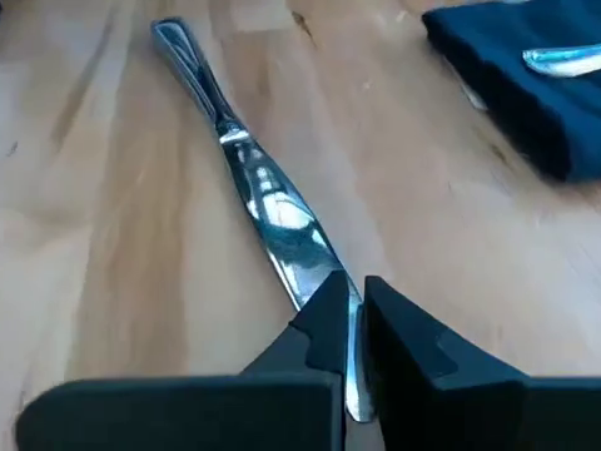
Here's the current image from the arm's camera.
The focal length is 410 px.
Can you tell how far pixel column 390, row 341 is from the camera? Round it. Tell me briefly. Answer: Maybe 7 cm.
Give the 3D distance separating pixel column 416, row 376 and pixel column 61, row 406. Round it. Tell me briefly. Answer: ~5 cm
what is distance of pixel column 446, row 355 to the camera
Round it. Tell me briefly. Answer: Roughly 6 cm from the viewpoint.
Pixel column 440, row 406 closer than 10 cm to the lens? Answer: Yes.
